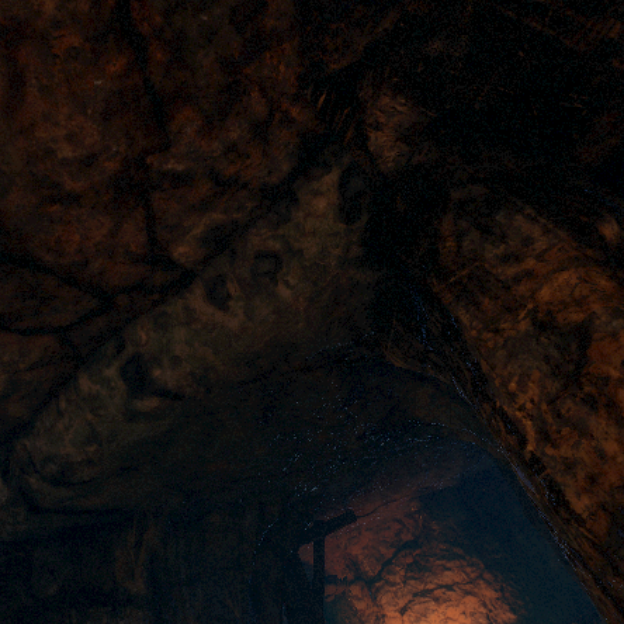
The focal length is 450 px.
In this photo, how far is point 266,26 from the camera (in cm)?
295

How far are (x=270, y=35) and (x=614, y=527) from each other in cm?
339

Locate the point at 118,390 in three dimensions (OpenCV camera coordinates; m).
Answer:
(-1.96, 0.79, 4.36)

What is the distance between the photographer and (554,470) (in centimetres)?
245

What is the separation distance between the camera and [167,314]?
14.0ft

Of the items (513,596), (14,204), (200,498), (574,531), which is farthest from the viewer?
(513,596)

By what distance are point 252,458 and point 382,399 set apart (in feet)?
6.16

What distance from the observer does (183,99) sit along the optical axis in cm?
308

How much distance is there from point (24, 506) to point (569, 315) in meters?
5.47

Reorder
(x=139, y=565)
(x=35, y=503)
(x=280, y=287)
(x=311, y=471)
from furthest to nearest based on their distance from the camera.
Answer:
(x=311, y=471)
(x=139, y=565)
(x=35, y=503)
(x=280, y=287)

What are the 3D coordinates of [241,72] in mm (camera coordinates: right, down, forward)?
(-503, -1641, 3100)

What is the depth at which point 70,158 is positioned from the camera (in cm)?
305

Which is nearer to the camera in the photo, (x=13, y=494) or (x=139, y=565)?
(x=13, y=494)

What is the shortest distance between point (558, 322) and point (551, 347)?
0.14 m

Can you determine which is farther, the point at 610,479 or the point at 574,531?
the point at 574,531

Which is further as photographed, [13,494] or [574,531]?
[13,494]

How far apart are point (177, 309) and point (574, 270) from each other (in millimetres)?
3204

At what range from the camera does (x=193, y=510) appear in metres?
6.32

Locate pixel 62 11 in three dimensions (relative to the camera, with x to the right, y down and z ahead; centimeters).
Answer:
(-142, -170, 249)

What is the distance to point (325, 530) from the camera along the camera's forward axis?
821 centimetres

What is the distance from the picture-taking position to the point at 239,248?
403cm

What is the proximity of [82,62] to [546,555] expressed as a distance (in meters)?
12.2

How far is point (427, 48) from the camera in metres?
3.31
